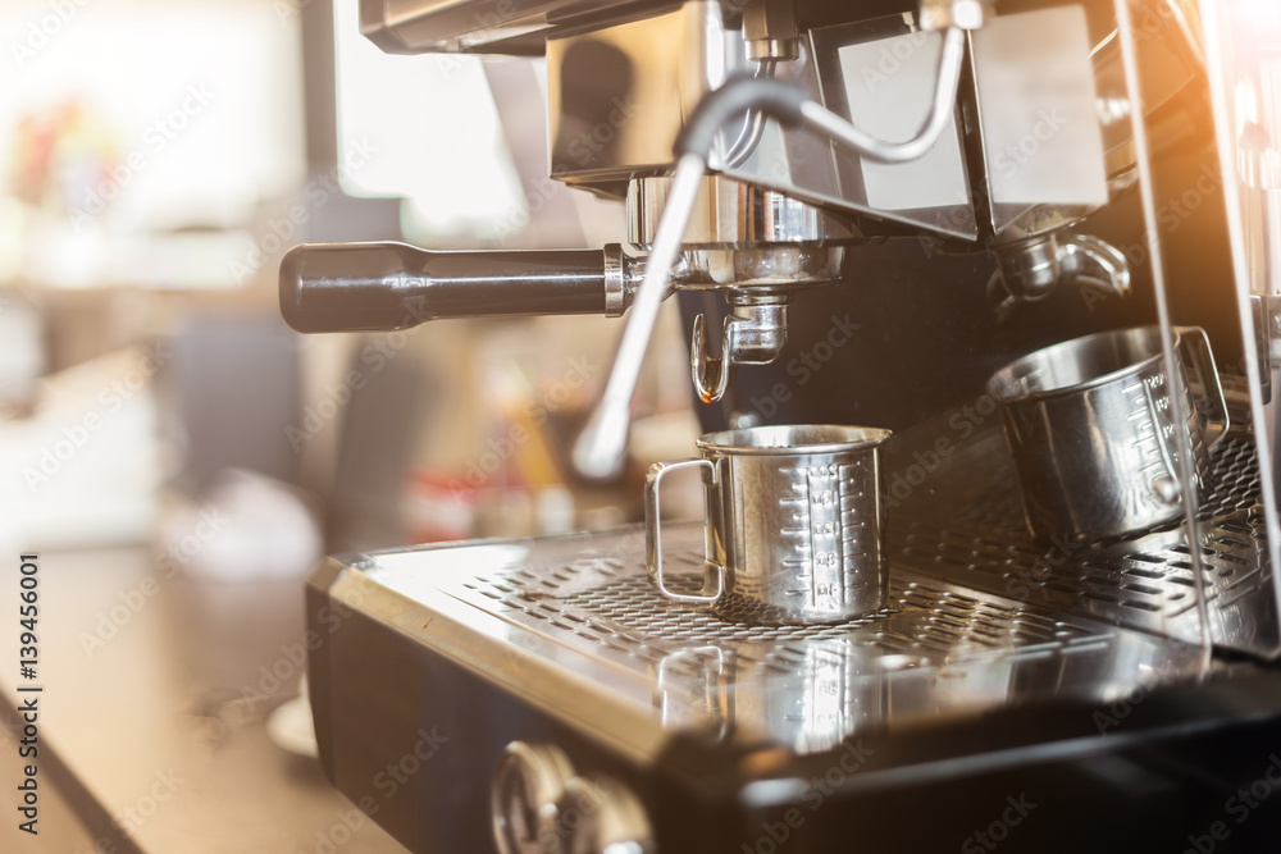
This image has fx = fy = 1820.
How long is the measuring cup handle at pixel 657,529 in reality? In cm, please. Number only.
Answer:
5.0
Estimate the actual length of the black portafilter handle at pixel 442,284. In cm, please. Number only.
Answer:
12.2
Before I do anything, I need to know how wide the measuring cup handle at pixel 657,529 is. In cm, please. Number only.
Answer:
2.2
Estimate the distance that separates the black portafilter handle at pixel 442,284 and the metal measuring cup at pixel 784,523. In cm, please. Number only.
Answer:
14.7
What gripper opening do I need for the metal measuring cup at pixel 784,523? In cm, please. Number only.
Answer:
8.1
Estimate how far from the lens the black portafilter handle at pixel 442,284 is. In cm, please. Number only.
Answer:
64.3
